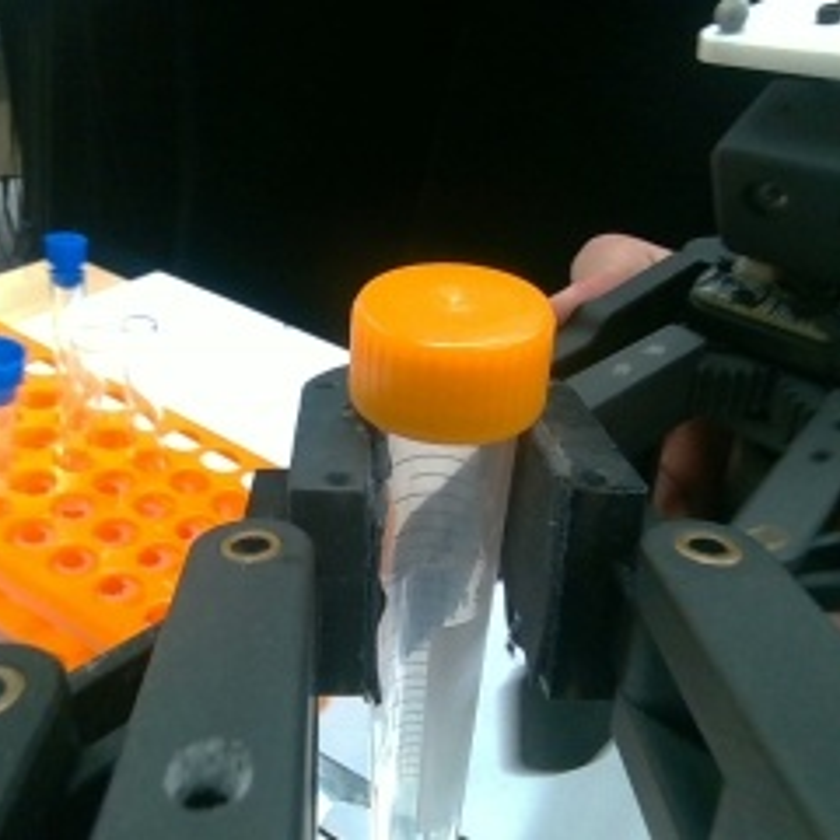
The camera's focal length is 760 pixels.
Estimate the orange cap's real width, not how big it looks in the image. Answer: Width-wise, the orange cap comes in at 2.2 centimeters.
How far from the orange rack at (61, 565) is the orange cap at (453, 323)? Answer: Between the orange cap at (453, 323) and the orange rack at (61, 565), the distance is 24.4 centimeters.
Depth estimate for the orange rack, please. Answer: In this image, the depth of the orange rack is roughly 28.3 centimeters.
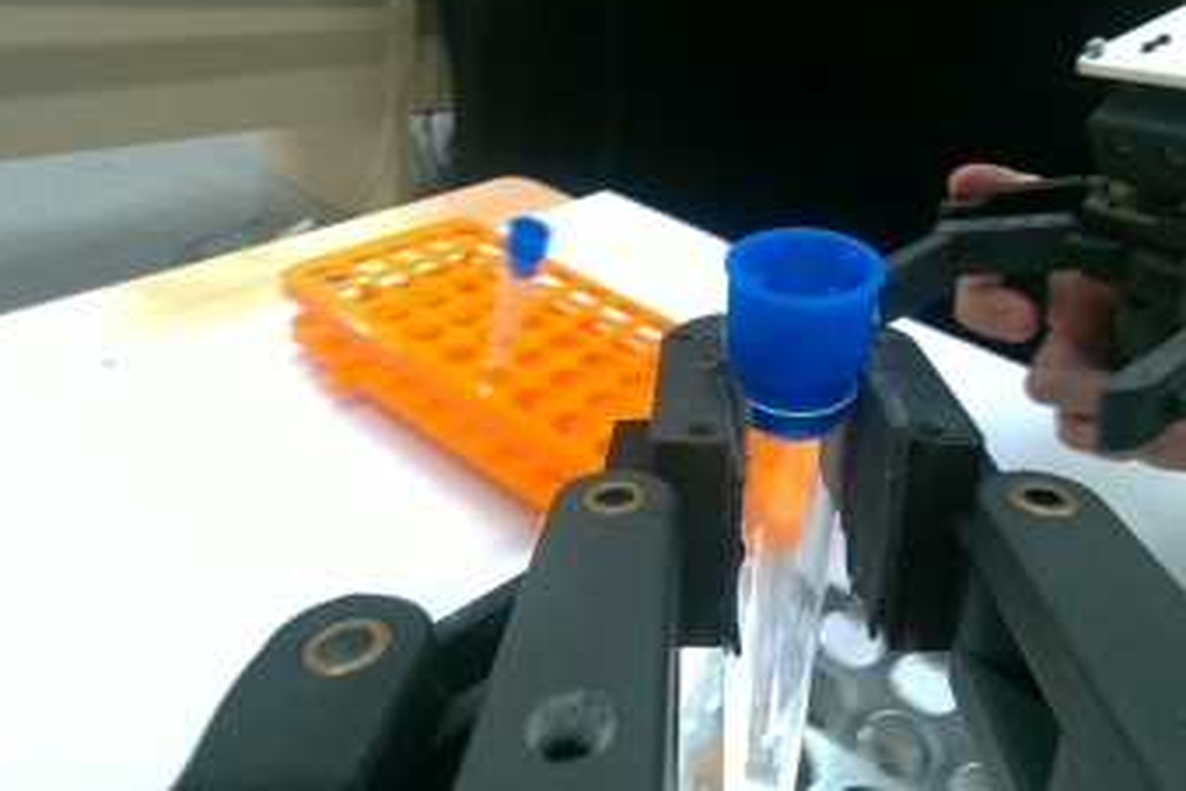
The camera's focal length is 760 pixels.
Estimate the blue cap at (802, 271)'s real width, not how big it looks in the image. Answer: Width-wise, the blue cap at (802, 271) comes in at 1.7 centimeters.
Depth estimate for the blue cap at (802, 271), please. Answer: In this image, the depth of the blue cap at (802, 271) is roughly 9.3 centimeters.
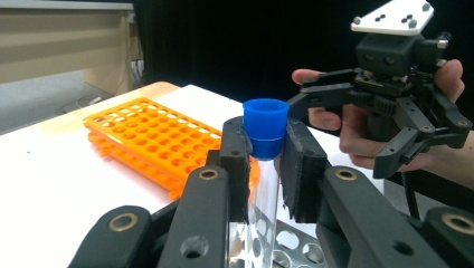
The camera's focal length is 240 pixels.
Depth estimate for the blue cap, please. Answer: In this image, the depth of the blue cap is roughly 9.5 centimeters.
